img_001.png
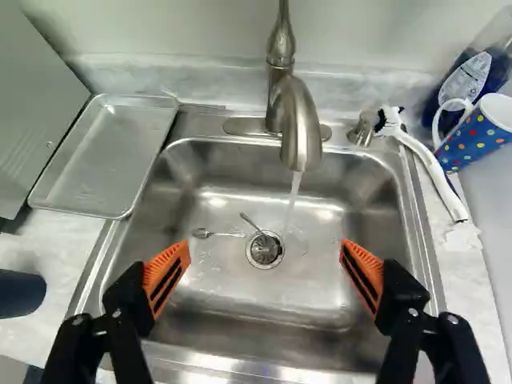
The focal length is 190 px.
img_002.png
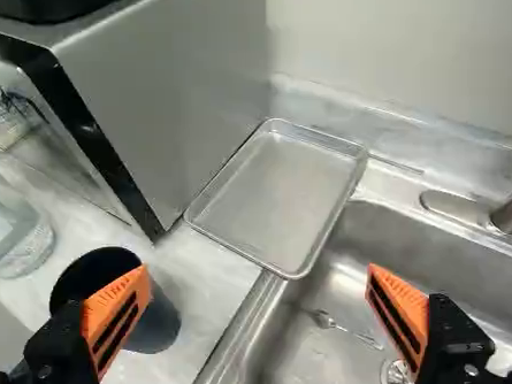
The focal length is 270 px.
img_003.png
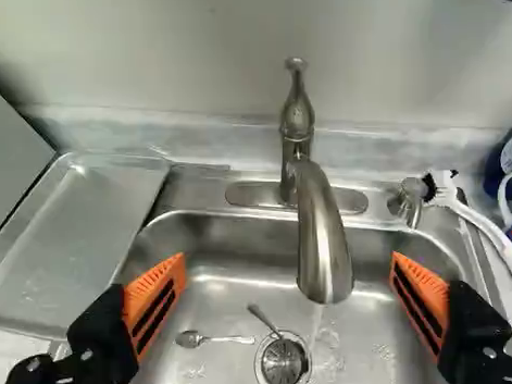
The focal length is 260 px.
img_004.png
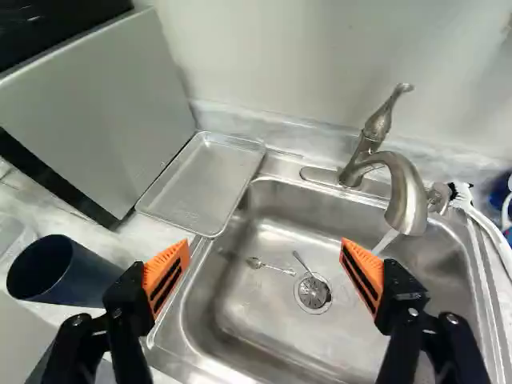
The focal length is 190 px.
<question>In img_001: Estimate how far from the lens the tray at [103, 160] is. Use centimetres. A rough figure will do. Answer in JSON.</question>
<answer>{"estimate_cm": 44}</answer>
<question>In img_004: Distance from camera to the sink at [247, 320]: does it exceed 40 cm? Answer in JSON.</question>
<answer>{"estimate": true}</answer>
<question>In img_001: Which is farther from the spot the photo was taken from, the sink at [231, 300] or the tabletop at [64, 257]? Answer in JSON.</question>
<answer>{"estimate": "sink"}</answer>
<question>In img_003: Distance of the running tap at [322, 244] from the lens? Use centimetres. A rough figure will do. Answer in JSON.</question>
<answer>{"estimate_cm": 21}</answer>
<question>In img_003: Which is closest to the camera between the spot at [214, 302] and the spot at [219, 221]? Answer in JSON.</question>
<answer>{"estimate": "spot at [219, 221]"}</answer>
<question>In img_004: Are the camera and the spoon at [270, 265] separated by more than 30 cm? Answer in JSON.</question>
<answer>{"estimate": true}</answer>
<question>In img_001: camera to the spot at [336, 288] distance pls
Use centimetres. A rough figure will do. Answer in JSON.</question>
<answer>{"estimate_cm": 51}</answer>
